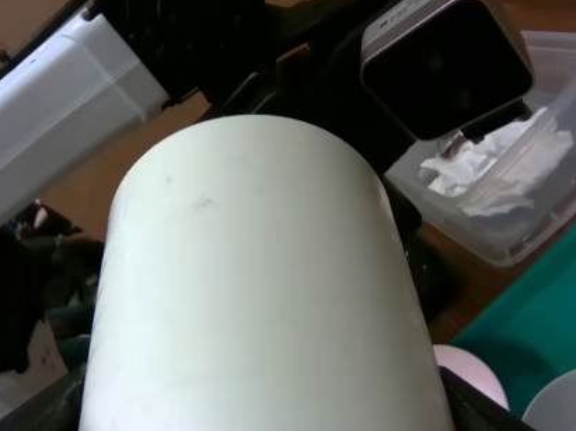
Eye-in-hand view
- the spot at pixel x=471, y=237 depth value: 47.5 centimeters
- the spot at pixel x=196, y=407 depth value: 6.1 centimeters
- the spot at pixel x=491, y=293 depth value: 43.3 centimeters
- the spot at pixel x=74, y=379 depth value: 8.1 centimeters
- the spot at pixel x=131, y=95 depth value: 20.7 centimeters
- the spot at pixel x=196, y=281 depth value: 7.3 centimeters
